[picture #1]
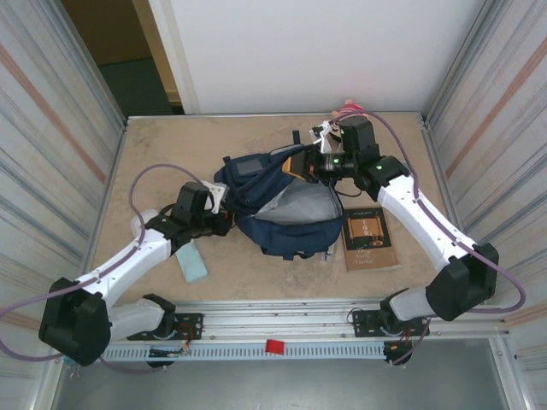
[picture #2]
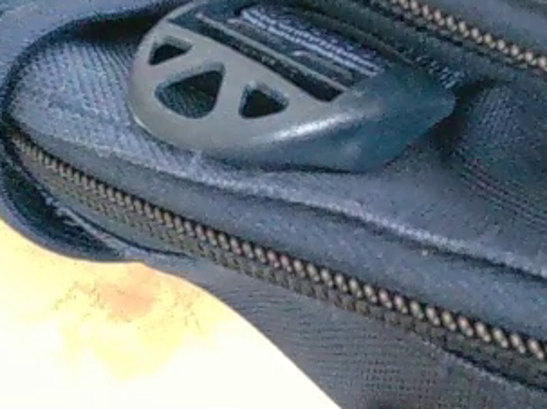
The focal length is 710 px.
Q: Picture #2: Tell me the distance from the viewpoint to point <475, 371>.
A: Approx. 77 mm.
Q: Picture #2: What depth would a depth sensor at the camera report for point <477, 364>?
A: Approx. 76 mm.
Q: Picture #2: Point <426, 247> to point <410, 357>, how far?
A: Approx. 17 mm.
